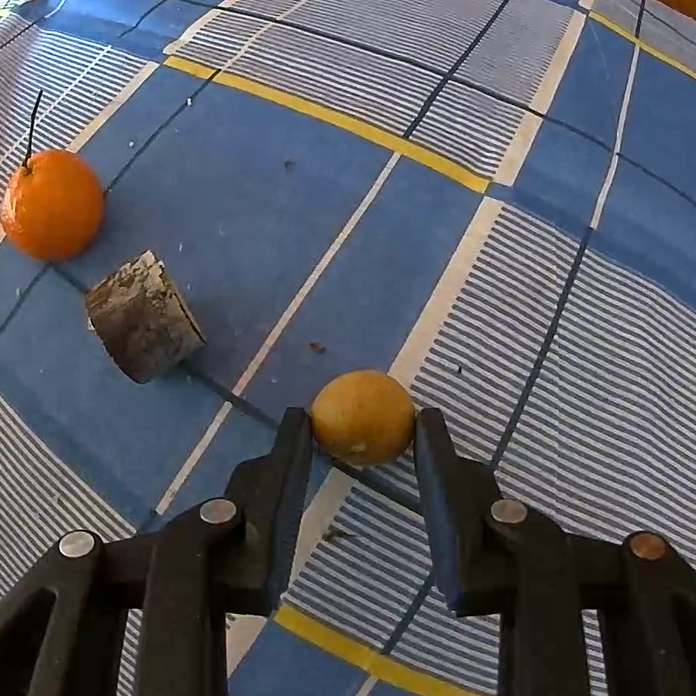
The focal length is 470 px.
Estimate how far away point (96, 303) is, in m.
0.116
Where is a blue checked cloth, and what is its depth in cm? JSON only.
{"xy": [524, 220], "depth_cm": 16.1}
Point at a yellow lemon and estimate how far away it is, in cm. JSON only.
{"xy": [364, 415], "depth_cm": 11.2}
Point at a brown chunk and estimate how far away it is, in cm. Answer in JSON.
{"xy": [144, 326], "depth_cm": 11.7}
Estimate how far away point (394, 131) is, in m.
0.177
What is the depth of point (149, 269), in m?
0.119
